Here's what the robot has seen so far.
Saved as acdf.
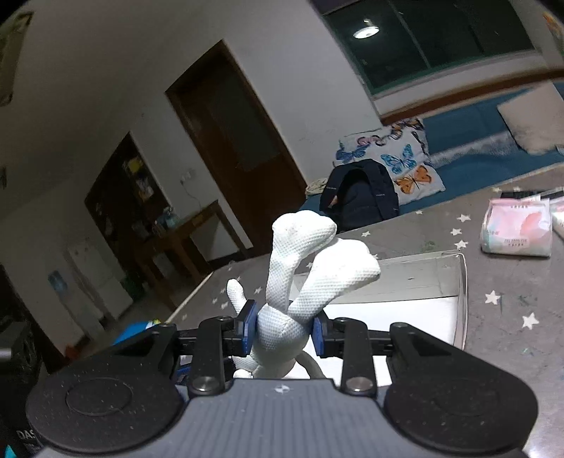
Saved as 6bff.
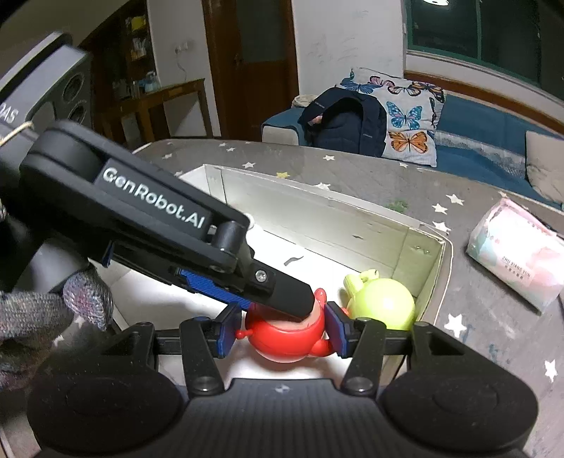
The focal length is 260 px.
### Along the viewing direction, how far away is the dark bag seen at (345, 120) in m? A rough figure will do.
1.1 m.

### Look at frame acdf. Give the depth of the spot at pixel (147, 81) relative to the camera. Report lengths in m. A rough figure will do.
2.1 m.

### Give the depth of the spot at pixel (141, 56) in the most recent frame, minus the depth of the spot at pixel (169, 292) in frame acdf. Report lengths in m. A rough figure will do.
-1.1 m.

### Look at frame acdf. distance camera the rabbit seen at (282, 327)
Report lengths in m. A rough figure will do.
0.1 m.

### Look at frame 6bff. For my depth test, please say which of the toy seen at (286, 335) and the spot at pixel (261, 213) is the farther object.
The spot at pixel (261, 213).

